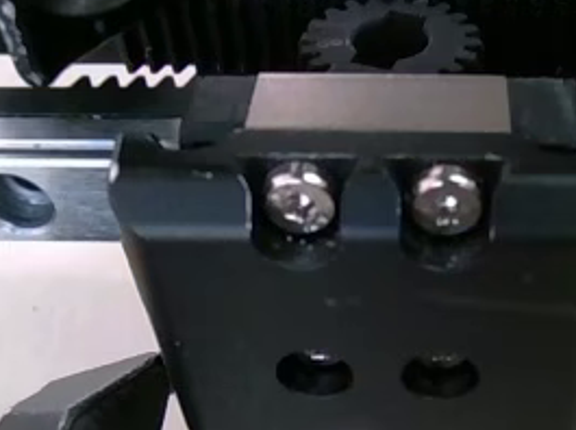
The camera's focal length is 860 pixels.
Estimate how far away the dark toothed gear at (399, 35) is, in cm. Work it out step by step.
True size ≈ 1.6 cm
Edges: (303, 35), (479, 35)
Size in the image = 479 - 303 = 176 px
Distance = focal length × true size / size in the image = 860 × 1.6 / 176 = 7.8 cm
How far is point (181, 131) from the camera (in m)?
0.062
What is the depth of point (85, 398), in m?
0.079
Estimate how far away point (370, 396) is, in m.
0.070
